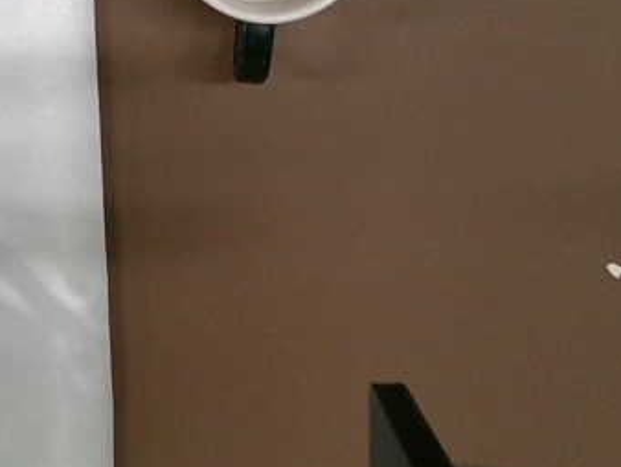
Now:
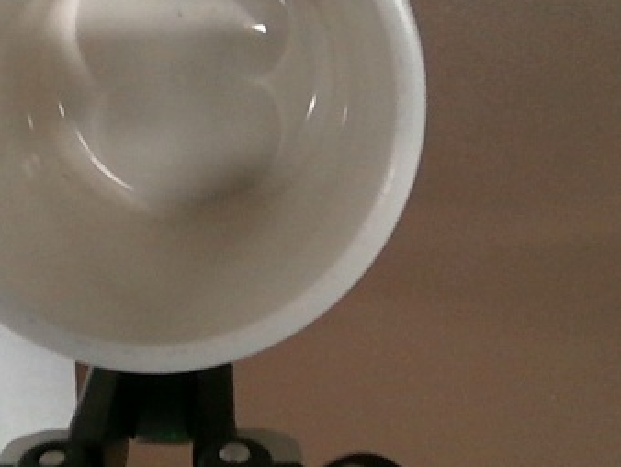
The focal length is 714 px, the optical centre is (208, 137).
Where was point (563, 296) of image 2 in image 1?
[422, 59]
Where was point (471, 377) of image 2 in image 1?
[364, 117]
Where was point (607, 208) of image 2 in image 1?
out of view
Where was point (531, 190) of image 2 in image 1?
out of view
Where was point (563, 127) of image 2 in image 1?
out of view
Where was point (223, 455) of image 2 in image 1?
on the gripper
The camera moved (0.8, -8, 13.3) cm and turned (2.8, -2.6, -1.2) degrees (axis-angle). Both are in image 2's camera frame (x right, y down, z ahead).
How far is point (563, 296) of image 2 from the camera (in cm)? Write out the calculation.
Same point in image 1: (422, 59)
Lens distortion: small
Corrected for the turn = (422, 59) rotated by (-2.8, 2.6, 1.2) degrees = (458, 98)
Parallax in y = 98 - 296 = -198 px
Pixels from centre = 98 - 137 = -39 px
Depth = (focal length × move down - pixels from centre × move ahead) / parallax = (714 × (-8) - (-39) × 13.3) / (-198) = (-5712 - (-518.7)) / (-198) = -5193.3 / (-198) = 26.2 cm
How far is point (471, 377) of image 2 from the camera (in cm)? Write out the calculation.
Same point in image 1: (364, 117)
Lens distortion: small
Corrected for the turn = (364, 117) rotated by (-2.8, 2.6, 1.2) degrees = (398, 156)
Parallax in y = 156 - 377 = -221 px
Pixels from centre = 156 - 137 = 19 px
Depth = (focal length × move down - pixels from centre × move ahead) / parallax = (714 × (-8) - 19 × 13.3) / (-221) = (-5712 - 252.7) / (-221) = -5964.7 / (-221) = 27.0 cm
